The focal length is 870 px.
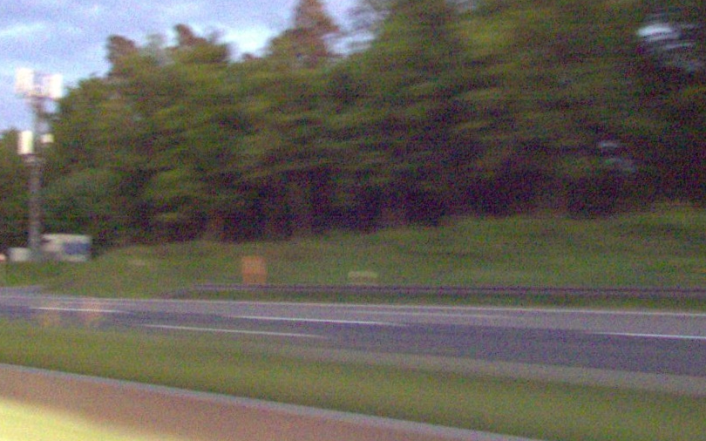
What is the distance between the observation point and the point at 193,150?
50910mm

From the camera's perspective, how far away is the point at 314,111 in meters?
48.3

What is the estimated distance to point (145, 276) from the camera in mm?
51938

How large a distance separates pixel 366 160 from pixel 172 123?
46.5ft

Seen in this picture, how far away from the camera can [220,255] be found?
5285 centimetres

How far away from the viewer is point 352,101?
50.3 meters

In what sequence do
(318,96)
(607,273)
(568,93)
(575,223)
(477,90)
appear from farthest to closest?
1. (318,96)
2. (575,223)
3. (477,90)
4. (568,93)
5. (607,273)

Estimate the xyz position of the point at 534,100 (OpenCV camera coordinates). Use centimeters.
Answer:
(737, -471, 3525)

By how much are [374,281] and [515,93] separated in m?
10.0

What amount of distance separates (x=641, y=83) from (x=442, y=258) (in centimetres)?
1229

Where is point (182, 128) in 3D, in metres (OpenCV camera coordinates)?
(-9.96, -5.20, 51.38)

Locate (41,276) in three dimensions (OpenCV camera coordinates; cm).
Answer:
(-2711, 480, 7613)

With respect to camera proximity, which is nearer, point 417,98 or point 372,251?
point 417,98

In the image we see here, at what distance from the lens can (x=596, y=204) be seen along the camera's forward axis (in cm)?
4853

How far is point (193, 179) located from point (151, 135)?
33.5 ft

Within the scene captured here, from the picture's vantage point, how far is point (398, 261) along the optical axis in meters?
41.5

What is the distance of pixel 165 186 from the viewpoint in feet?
166

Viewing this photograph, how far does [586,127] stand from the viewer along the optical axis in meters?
41.6

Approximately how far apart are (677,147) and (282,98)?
20.6m

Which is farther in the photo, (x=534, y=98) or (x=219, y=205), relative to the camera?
(x=219, y=205)

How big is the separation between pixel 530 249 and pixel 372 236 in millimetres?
17666

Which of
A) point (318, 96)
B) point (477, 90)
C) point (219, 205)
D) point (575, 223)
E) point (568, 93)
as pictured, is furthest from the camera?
point (219, 205)

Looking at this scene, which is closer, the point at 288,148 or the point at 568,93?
the point at 568,93
